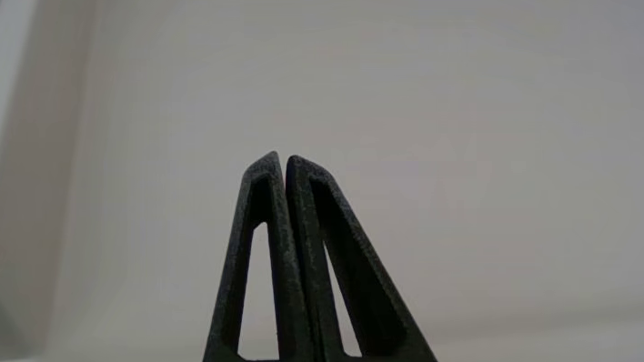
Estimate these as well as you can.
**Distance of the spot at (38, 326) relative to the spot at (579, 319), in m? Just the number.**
0.184

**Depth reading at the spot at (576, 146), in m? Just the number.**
0.261

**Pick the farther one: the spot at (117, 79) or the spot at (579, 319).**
spot at (117, 79)

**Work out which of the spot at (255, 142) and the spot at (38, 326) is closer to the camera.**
spot at (38, 326)

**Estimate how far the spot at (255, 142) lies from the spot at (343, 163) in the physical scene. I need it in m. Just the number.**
0.039

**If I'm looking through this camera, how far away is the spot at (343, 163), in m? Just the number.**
0.249

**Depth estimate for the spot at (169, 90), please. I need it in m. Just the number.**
0.273

